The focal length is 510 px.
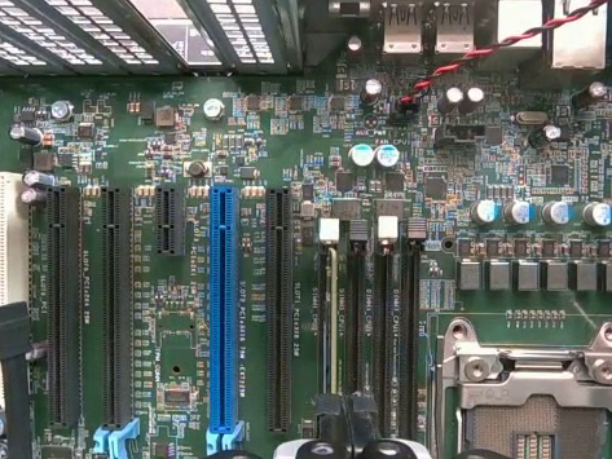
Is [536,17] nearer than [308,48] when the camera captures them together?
Yes

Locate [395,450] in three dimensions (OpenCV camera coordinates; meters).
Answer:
(0.017, 0.042, 0.096)

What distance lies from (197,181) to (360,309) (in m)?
0.078

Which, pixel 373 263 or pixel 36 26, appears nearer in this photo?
pixel 36 26

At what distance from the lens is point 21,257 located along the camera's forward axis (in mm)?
191

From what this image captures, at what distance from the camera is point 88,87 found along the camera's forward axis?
194mm

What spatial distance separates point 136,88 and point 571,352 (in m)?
0.190

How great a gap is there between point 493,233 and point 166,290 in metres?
0.125

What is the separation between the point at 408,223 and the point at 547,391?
0.266ft

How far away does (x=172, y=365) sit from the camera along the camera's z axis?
0.643ft

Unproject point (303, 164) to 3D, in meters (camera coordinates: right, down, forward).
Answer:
(-0.001, -0.024, 0.191)

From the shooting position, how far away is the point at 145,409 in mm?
197

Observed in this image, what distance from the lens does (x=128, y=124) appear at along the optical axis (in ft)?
0.637

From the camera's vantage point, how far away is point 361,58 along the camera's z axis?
0.187 m

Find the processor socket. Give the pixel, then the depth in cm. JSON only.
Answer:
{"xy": [540, 385], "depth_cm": 18.3}

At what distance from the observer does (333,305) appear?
0.189 metres

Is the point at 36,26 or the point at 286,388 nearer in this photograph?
the point at 36,26

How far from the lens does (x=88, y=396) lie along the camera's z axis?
198 mm
